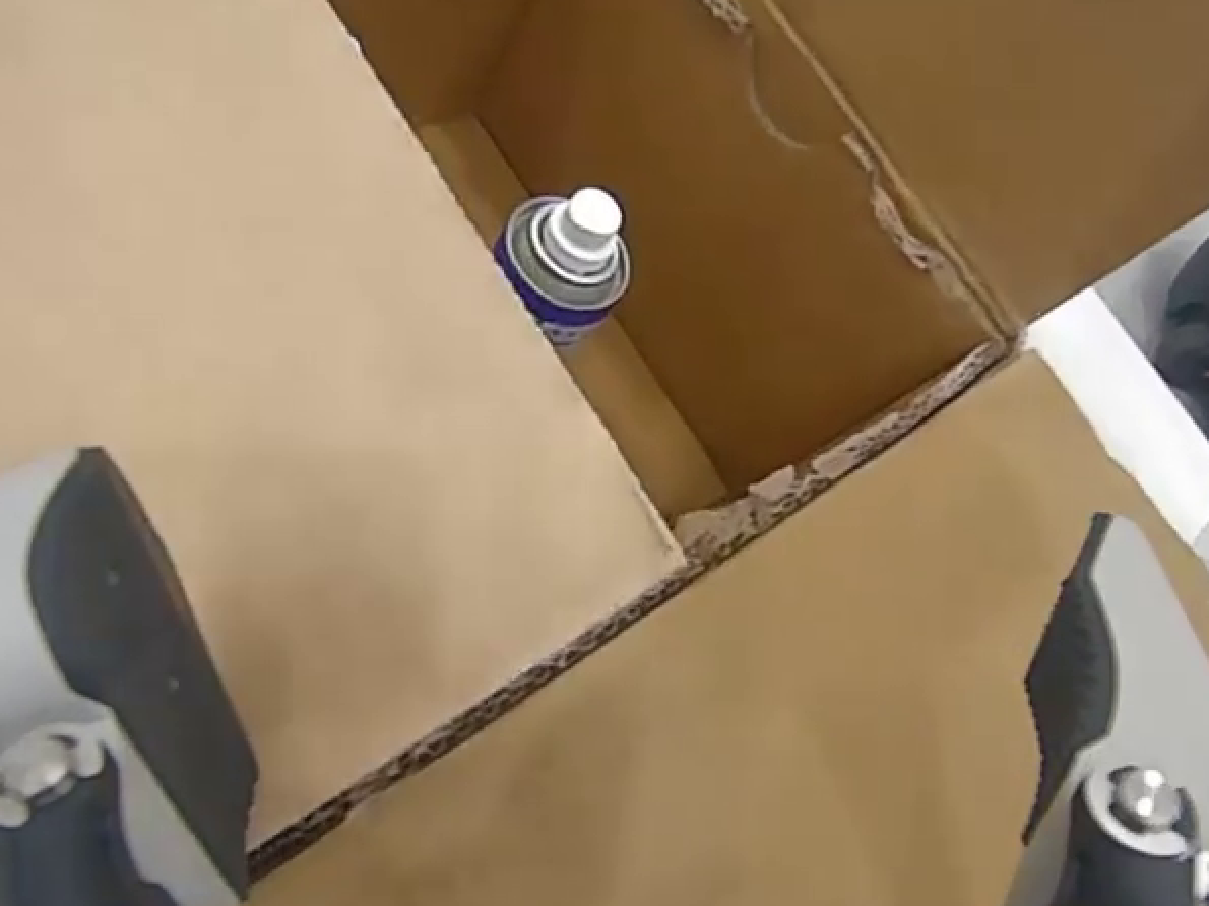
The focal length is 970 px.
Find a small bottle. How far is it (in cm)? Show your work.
Location: (561, 250)
Edges: (535, 197), (608, 310)
Size in the image = √((608 − 535)² + (310 − 197)²) = 135 px
Actual size ≈ 4.2 cm
Depth = focal length × actual size / size in the image = 970 × 4.2 / 135 = 30.2 cm
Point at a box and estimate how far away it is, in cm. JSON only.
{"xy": [842, 5], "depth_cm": 31.1}
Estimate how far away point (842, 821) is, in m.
0.20
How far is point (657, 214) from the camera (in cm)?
39.1
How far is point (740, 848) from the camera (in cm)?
19.3
